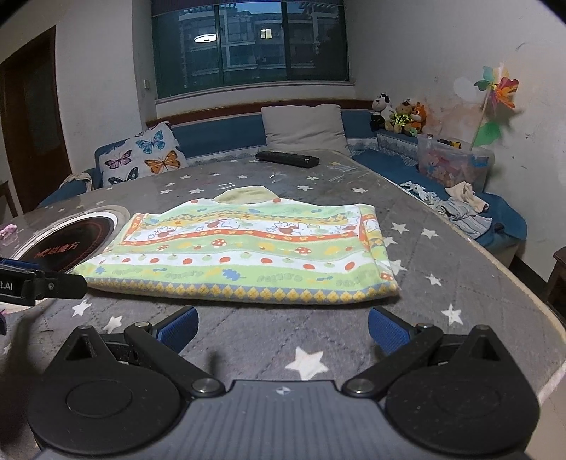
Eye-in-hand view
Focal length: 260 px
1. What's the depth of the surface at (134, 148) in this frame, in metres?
1.512 metres, roughly.
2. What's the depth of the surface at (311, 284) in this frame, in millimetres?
About 196 millimetres from the camera.
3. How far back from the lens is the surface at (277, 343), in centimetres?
Looks like 16.9 centimetres.
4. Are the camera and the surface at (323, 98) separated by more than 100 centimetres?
yes
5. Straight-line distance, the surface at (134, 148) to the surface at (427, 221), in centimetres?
approx 182.5 centimetres
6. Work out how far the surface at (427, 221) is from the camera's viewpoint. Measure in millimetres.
I'd say 303 millimetres.
